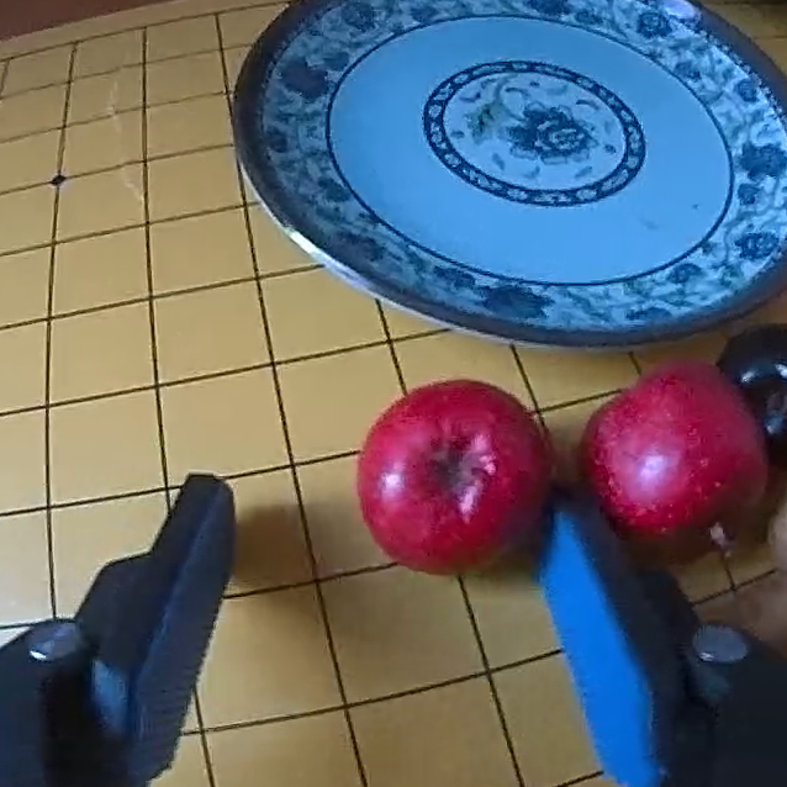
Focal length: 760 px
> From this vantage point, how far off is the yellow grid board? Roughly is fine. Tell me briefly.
Estimated at 16 centimeters.
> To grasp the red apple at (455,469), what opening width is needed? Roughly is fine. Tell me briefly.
Best guess: 3 centimeters.
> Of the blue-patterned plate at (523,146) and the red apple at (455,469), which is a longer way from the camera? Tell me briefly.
It would be the blue-patterned plate.
